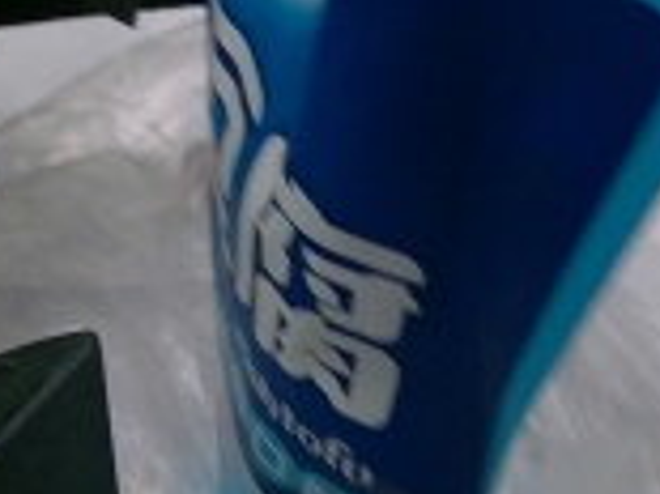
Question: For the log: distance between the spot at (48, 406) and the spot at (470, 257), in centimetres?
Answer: They're about 5.1 centimetres apart.

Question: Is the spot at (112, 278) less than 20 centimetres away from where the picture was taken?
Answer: no

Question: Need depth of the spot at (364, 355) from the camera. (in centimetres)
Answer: The spot at (364, 355) sits about 12.8 centimetres away.

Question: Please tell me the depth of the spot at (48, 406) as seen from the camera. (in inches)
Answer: Estimated at 3.3 inches.

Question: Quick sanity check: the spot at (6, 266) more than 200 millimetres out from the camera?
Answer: yes

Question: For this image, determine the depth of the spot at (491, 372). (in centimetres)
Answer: Somewhere near 11.9 centimetres.

